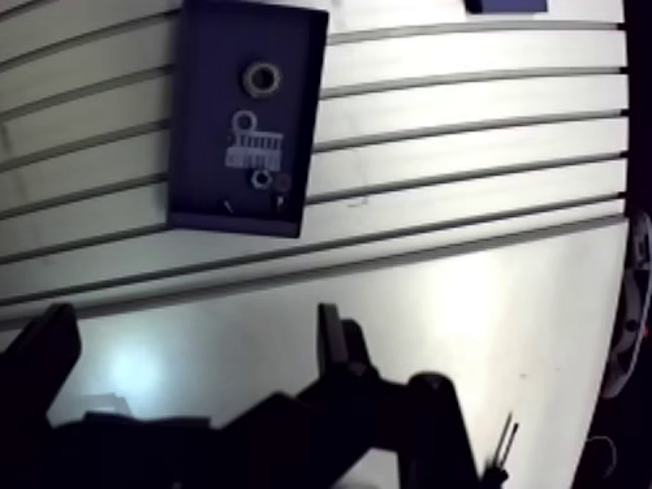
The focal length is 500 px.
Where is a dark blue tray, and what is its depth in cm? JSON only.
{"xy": [238, 34], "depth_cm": 41.1}
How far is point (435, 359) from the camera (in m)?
0.560
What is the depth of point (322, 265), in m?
0.513
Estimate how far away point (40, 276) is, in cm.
50.0
